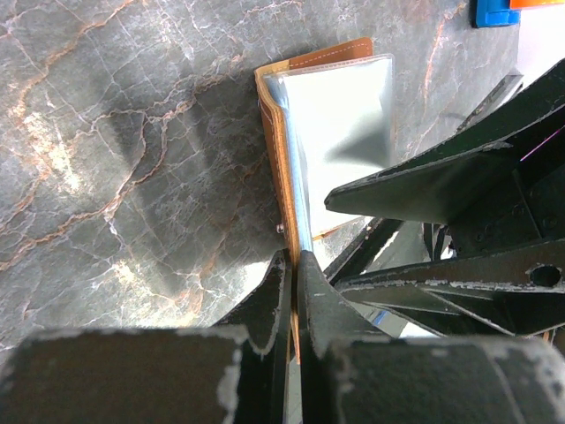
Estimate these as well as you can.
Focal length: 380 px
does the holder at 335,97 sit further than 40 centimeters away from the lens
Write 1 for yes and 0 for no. 0
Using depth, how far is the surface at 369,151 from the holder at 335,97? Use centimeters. 4.2 centimeters.
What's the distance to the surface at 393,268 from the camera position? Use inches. 6.3 inches.
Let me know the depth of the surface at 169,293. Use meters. 0.166 meters.
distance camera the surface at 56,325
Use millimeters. 133 millimeters.
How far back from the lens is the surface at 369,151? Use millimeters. 223 millimeters.
